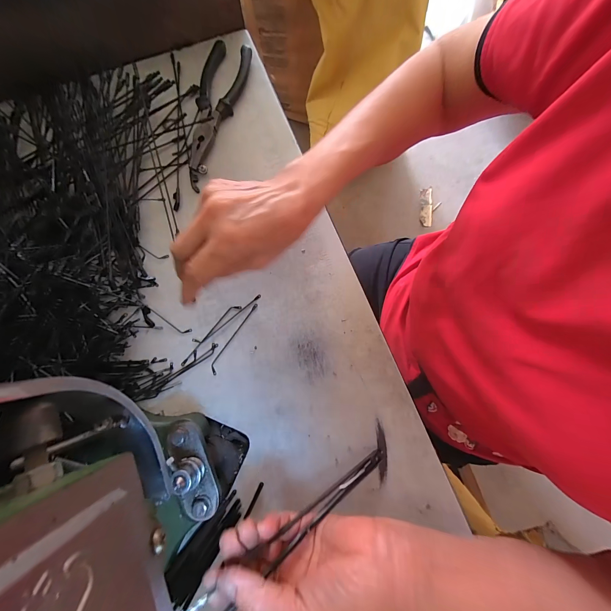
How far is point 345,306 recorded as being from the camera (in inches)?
11.74

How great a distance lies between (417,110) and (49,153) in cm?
40.5

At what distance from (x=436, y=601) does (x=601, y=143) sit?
0.960ft

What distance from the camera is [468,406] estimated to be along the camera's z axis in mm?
256

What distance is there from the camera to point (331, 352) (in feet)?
0.95

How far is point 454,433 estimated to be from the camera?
349mm

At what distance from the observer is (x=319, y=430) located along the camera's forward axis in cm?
27.4

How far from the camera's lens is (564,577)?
198 mm

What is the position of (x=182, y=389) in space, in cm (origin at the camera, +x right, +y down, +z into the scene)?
(-13.0, 8.8, 28.1)

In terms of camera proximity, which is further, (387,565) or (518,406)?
(518,406)

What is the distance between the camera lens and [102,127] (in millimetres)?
313

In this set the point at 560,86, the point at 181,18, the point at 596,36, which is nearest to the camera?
the point at 596,36

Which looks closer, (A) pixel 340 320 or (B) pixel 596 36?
(B) pixel 596 36

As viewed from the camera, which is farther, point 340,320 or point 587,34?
point 340,320

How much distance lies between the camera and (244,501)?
10.29 inches

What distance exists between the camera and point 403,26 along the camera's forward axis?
30.37 inches

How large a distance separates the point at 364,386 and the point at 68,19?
52.4 centimetres

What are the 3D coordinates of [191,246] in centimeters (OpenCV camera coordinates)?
(-8.8, -4.5, 20.6)

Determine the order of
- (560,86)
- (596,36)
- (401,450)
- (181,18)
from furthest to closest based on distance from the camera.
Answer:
(181,18) → (401,450) → (560,86) → (596,36)

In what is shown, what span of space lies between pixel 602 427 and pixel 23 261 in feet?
1.52

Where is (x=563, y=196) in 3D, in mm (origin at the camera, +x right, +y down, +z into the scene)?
(162, -68, 168)

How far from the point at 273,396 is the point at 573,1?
1.186 ft

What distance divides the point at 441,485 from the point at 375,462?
7.2 centimetres
